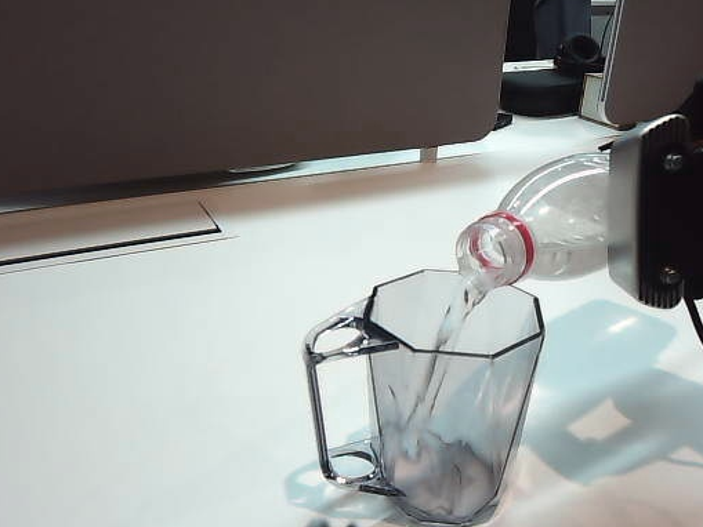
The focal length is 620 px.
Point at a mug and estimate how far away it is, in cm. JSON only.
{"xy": [453, 364], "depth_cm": 25.4}
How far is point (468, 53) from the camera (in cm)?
79.2
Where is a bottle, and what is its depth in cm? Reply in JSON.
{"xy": [544, 233], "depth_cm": 28.7}
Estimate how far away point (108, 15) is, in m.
0.598
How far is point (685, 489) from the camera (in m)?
0.328
